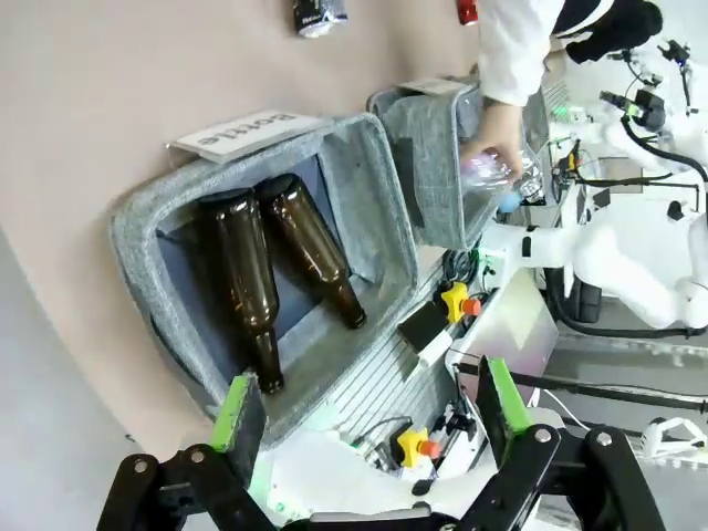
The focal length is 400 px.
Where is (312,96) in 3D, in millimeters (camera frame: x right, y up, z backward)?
(-47, 197, -422)

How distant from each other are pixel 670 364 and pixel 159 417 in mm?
3298

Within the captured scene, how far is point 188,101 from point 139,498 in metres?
0.33

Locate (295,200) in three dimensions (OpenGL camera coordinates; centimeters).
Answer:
(-5.2, 6.4, -35.4)

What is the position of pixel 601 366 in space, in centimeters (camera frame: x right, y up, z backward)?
(189.4, -73.0, -261.5)

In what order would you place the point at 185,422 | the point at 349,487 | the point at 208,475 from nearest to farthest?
the point at 208,475
the point at 185,422
the point at 349,487

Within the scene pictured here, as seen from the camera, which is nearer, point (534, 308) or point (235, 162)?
point (235, 162)

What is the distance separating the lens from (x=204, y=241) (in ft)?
1.05

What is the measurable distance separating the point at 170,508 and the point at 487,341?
109.4 centimetres

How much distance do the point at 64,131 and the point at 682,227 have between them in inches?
136.19

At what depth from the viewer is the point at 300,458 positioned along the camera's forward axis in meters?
0.58

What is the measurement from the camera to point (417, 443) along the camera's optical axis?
84.2 cm

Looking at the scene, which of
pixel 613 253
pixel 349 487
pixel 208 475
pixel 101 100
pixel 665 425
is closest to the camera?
pixel 208 475

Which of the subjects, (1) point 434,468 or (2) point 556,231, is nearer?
(1) point 434,468

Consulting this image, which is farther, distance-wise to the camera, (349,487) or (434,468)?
(434,468)

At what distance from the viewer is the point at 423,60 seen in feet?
1.94

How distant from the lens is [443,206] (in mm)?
502

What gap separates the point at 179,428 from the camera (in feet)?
1.08

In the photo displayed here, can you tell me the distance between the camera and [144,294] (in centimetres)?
25.7

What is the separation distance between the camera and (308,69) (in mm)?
412

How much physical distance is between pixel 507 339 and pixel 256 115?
103.9 centimetres

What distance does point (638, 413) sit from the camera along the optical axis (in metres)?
2.13

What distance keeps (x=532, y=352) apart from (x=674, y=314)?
0.52 metres
